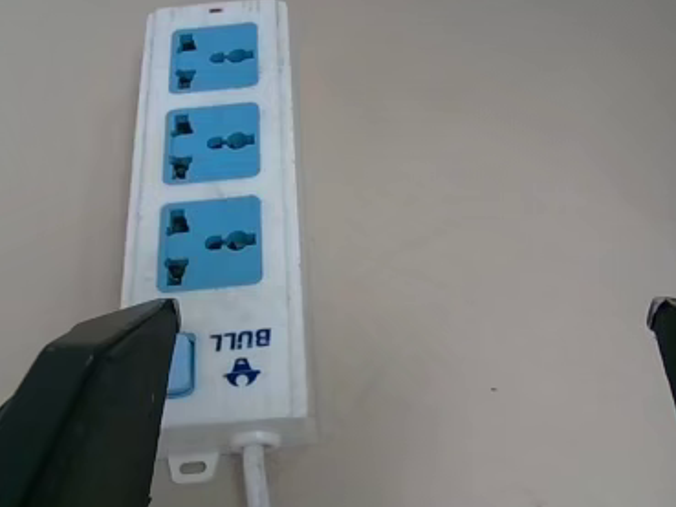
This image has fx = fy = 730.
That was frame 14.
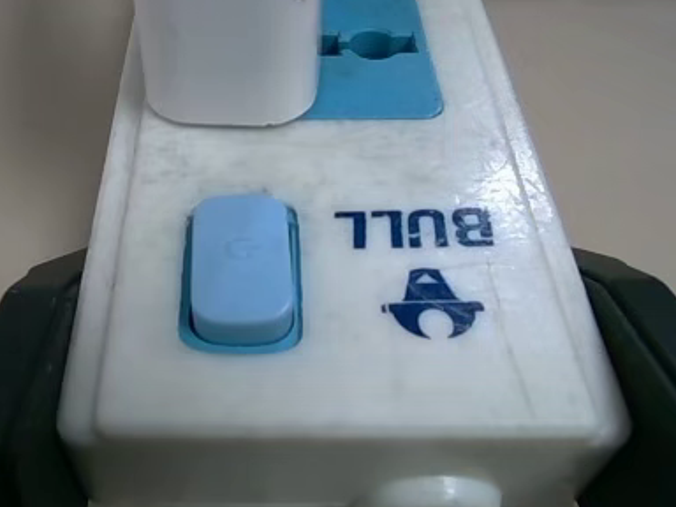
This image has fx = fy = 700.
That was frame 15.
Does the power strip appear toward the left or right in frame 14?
left

